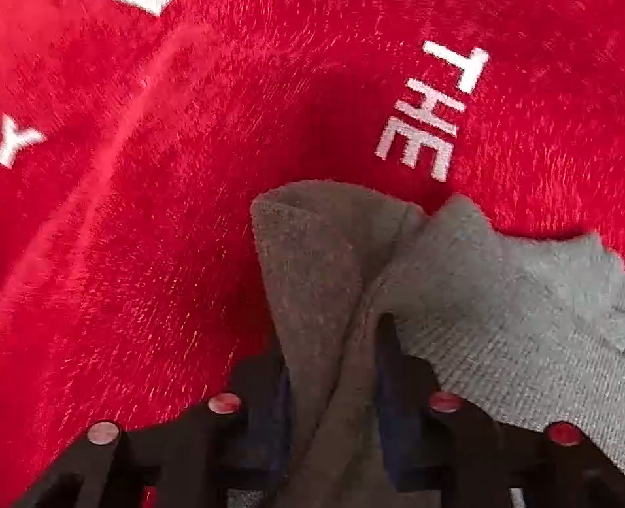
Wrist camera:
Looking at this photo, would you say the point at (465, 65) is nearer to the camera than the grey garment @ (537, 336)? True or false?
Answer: false
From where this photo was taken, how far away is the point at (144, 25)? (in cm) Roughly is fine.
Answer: 20 centimetres
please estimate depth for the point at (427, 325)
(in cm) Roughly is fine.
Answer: 11 centimetres
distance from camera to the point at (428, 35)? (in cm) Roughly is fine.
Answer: 17 centimetres
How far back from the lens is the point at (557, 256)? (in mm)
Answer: 131 millimetres
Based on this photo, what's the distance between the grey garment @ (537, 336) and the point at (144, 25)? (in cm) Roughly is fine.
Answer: 25 centimetres
